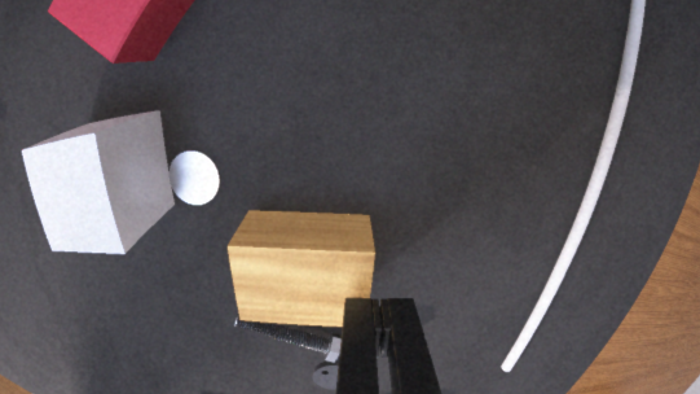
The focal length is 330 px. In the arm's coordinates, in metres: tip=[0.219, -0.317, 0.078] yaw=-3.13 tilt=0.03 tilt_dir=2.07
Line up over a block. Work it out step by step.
Block: at (300, 266)
Going straight down, the gripper lands at: (371, 255)
Offset right in the image ≈ -0.026 m
Offset up in the image ≈ 0.013 m, ignoring height (the point only appears below the landing spot because of the viewpoint)
Image right, in the arm's axes = (cos(yaw), sin(yaw)) = (cos(-3.13), sin(-3.13)) = (-1.000, -0.012)
Image up, in the arm's axes = (-sin(yaw), cos(yaw)) = (0.012, -1.000)
Move = offset right · image right + offset up · image up = -0.026 · (-1.000, -0.012) + 0.013 · (0.012, -1.000) = (0.026, -0.013) m
Goal = tip + move = (0.219, -0.317) + (0.026, -0.013) = (0.245, -0.330) m
Distance to move = √(0.026² + (-0.013)²) = 0.029 m
Already lined up (within 0.02 m)? 0.029 ≥ 0.02, so no
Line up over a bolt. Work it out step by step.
Bolt: at (298, 337)
Going straight down, the gripper lands at: (371, 255)
Offset right in the image ≈ -0.032 m
Offset up in the image ≈ -0.041 m
Image right, in the arm's axes = (cos(yaw), sin(yaw)) = (cos(-3.13), sin(-3.13)) = (-1.000, -0.012)
Image up, in the arm's axes = (-sin(yaw), cos(yaw)) = (0.012, -1.000)
Move = offset right · image right + offset up · image up = -0.032 · (-1.000, -0.012) + (-0.041) · (0.012, -1.000) = (0.032, 0.041) m
Goal = tip + move = (0.219, -0.317) + (0.032, 0.041) = (0.251, -0.276) m
Distance to move = √(0.032² + 0.041²) = 0.052 m
Already lined up (within 0.02 m)? 0.052 ≥ 0.02, so no
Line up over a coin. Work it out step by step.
Coin: at (194, 176)
Going straight down, the gripper lands at: (371, 255)
Offset right in the image ≈ -0.070 m
Offset up in the image ≈ 0.036 m
Image right, in the arm's axes = (cos(yaw), sin(yaw)) = (cos(-3.13), sin(-3.13)) = (-1.000, -0.012)
Image up, in the arm's axes = (-sin(yaw), cos(yaw)) = (0.012, -1.000)
Move = offset right · image right + offset up · image up = -0.070 · (-1.000, -0.012) + 0.036 · (0.012, -1.000) = (0.070, -0.035) m
Goal = tip + move = (0.219, -0.317) + (0.070, -0.035) = (0.289, -0.352) m
Distance to move = √(0.070² + (-0.035)²) = 0.078 m
Already lined up (within 0.02 m)? 0.078 ≥ 0.02, so no
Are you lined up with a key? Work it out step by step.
Key: at (326, 375)
Going straight down, the gripper lands at: (371, 255)
Offset right in the image ≈ -0.020 m
Offset up in the image ≈ -0.076 m
Image right, in the arm's axes = (cos(yaw), sin(yaw)) = (cos(-3.13), sin(-3.13)) = (-1.000, -0.012)
Image up, in the arm's axes = (-sin(yaw), cos(yaw)) = (0.012, -1.000)
Move = offset right · image right + offset up · image up = -0.020 · (-1.000, -0.012) + (-0.076) · (0.012, -1.000) = (0.019, 0.076) m
Goal = tip + move = (0.219, -0.317) + (0.019, 0.076) = (0.238, -0.241) m
Distance to move = √(0.019² + 0.076²) = 0.078 m
Lined up (within 0.02 m)? 0.078 ≥ 0.02, so no
